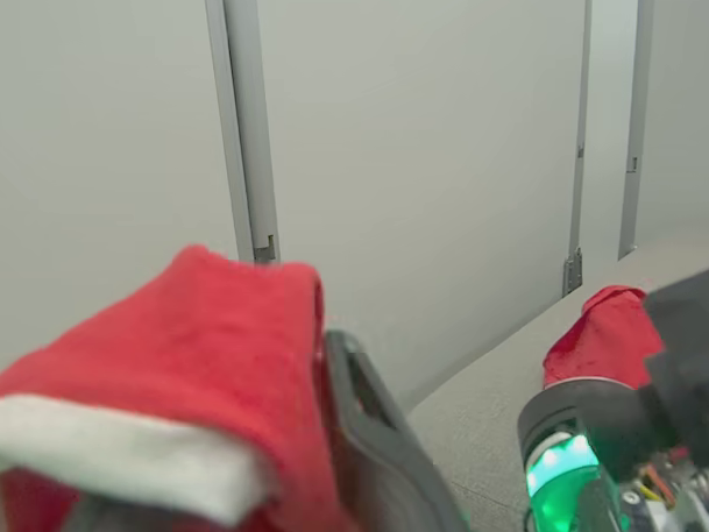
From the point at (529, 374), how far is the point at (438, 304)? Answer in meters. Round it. 0.45 m
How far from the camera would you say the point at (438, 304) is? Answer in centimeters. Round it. 109 cm
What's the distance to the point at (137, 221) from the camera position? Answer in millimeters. 571 mm
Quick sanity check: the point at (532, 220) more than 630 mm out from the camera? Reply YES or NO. YES
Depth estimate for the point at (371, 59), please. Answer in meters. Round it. 0.84 m
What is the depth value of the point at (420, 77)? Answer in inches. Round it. 37 in
